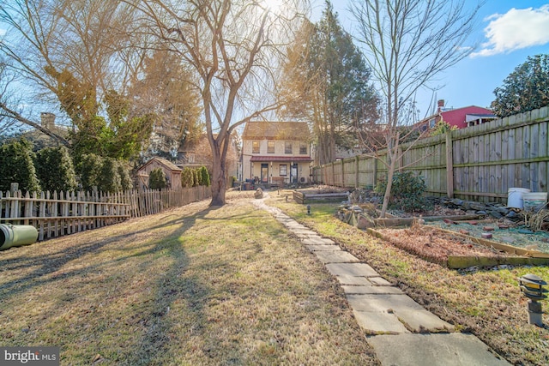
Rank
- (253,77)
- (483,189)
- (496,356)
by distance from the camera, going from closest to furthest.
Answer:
(496,356) → (483,189) → (253,77)

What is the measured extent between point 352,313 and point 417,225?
10.8ft

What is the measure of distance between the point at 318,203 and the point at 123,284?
932cm

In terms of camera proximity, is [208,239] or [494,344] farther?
[208,239]

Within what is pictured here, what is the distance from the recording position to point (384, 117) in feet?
21.7

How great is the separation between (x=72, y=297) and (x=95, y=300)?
0.33m

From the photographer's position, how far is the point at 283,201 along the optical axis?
45.4ft

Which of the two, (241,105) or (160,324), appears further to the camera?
(241,105)

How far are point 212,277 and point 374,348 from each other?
6.75 feet

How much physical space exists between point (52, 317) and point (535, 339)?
159 inches

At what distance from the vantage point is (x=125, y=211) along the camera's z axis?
9.28 m

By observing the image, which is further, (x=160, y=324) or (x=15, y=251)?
(x=15, y=251)

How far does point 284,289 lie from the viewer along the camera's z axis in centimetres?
288

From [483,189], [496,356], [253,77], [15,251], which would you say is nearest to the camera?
[496,356]

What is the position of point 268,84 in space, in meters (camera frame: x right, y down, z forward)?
(-0.26, -4.53, 11.92)

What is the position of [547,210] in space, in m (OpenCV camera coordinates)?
(5.01, 0.50, 4.76)

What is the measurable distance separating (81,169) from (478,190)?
11698mm

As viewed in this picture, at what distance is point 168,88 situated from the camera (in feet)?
32.6

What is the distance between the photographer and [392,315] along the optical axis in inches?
90.8

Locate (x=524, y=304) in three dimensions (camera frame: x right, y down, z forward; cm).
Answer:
(228, 111, 236)

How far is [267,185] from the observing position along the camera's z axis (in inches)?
1071

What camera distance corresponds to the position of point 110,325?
7.47ft

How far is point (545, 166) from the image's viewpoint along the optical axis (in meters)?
4.98
